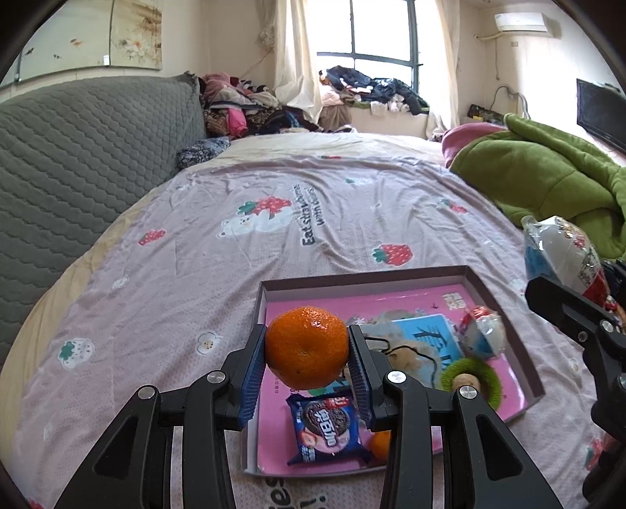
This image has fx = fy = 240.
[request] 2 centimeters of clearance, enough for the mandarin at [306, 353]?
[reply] No
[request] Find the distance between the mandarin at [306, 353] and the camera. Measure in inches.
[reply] Estimated at 3.7 inches.
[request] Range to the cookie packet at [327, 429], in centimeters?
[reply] Roughly 16.2 centimeters from the viewpoint.
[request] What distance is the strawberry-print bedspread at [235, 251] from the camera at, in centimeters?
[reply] The strawberry-print bedspread at [235, 251] sits about 39.4 centimeters away.
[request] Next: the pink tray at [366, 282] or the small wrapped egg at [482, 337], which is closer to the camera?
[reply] The small wrapped egg is closer.
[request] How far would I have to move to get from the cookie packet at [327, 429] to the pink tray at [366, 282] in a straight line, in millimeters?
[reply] About 194 millimeters apart.
